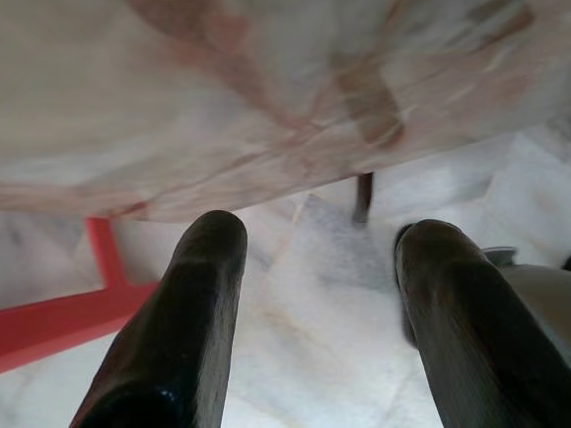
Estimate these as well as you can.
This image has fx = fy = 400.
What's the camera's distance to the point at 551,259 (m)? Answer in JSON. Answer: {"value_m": 0.613}
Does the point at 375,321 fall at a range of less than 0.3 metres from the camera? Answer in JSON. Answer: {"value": false}
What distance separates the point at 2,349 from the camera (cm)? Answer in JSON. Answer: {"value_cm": 39.8}
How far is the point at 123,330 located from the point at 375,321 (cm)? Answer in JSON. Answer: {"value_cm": 62.3}
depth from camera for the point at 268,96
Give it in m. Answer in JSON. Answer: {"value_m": 0.148}
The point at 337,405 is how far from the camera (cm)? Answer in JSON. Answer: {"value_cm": 65.2}
